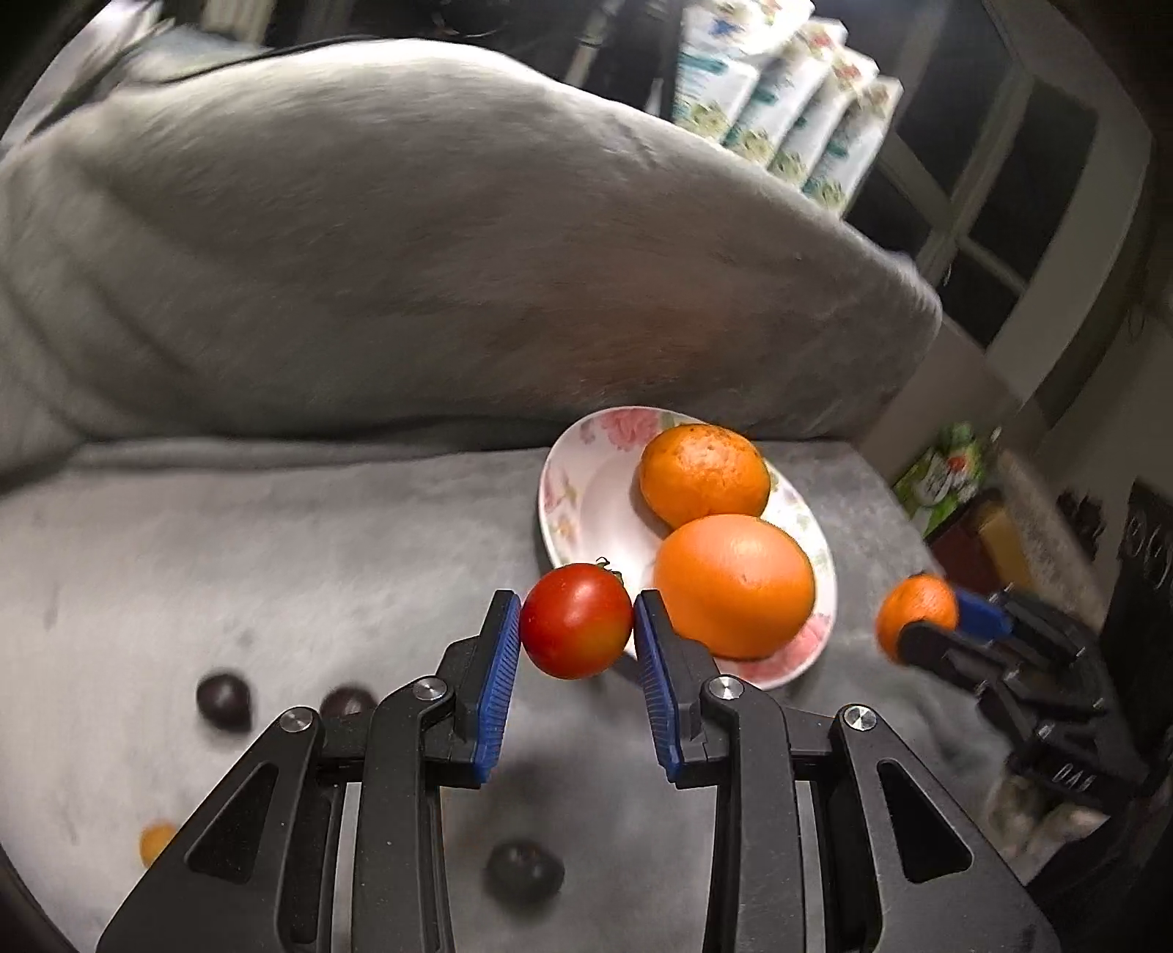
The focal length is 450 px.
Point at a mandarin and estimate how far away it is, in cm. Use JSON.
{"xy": [913, 612], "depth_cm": 12.8}
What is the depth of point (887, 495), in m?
0.376
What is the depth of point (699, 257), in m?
0.196
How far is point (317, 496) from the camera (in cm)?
19.4
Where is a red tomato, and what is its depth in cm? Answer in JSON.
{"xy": [576, 620], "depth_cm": 10.9}
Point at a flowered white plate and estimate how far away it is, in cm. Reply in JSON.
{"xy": [578, 499], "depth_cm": 22.4}
